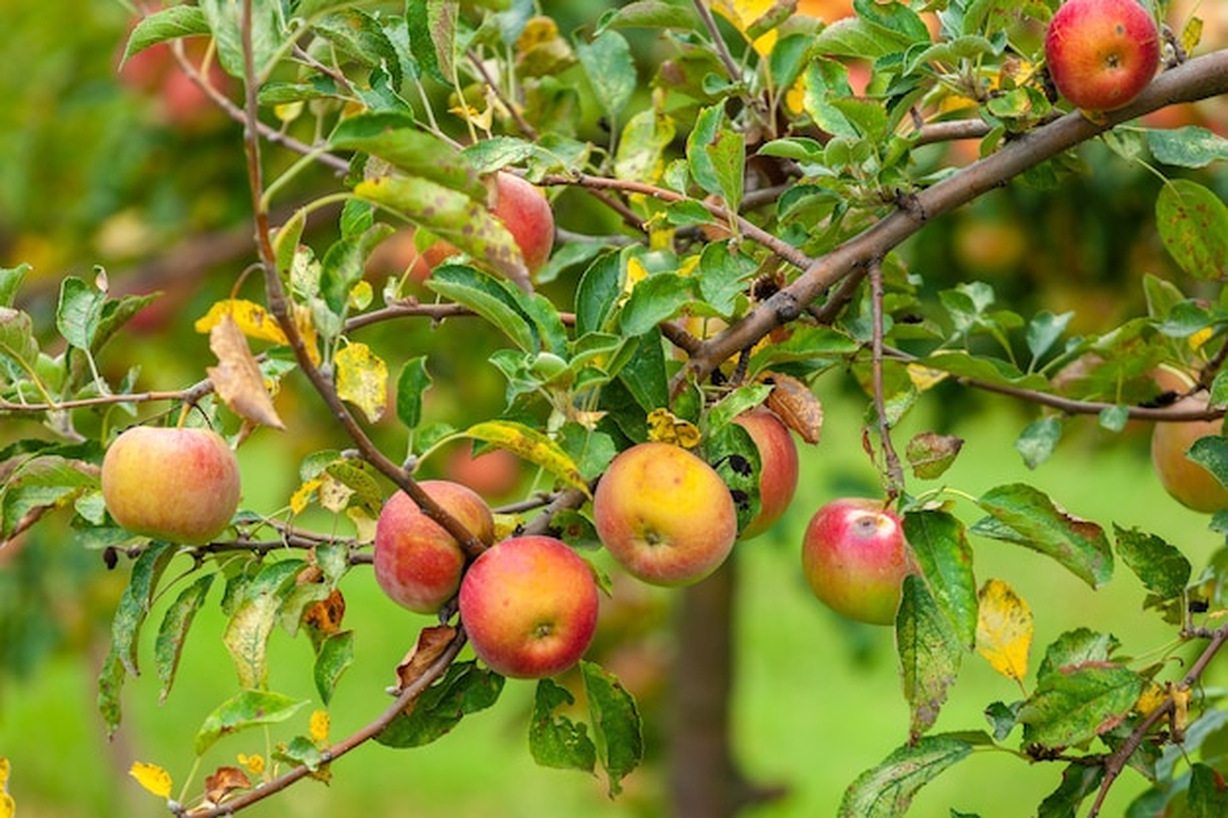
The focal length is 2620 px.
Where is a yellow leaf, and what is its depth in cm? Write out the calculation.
Location: (530, 448)
Edges: (475, 424), (587, 485)
Span in the image = √((587 - 475)² + (485 - 424)²) = 128 px
Actual span ≈ 6.6 cm
Depth = focal length × actual span / span in the image = 2620 × 6.6 / 128 = 135.1 cm
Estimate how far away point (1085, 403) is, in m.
1.721
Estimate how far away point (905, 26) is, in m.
1.521
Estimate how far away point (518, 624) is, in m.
1.376
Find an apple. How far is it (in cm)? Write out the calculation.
Location: (664, 514)
Edges: (611, 463), (718, 565)
Span in the image = √((718 - 611)² + (565 - 463)²) = 148 px
Actual span ≈ 7.9 cm
Depth = focal length × actual span / span in the image = 2620 × 7.9 / 148 = 139.9 cm
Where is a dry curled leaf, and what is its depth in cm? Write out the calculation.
Location: (240, 375)
Edges: (216, 324), (263, 424)
Span in the image = √((263 - 216)² + (424 - 324)²) = 110 px
Actual span ≈ 5.3 cm
Depth = focal length × actual span / span in the image = 2620 × 5.3 / 110 = 126.2 cm
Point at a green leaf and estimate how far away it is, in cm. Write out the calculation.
Location: (452, 220)
Edges: (367, 179), (528, 273)
Span in the image = √((528 - 367)² + (273 - 179)²) = 186 px
Actual span ≈ 8.9 cm
Depth = focal length × actual span / span in the image = 2620 × 8.9 / 186 = 125.4 cm
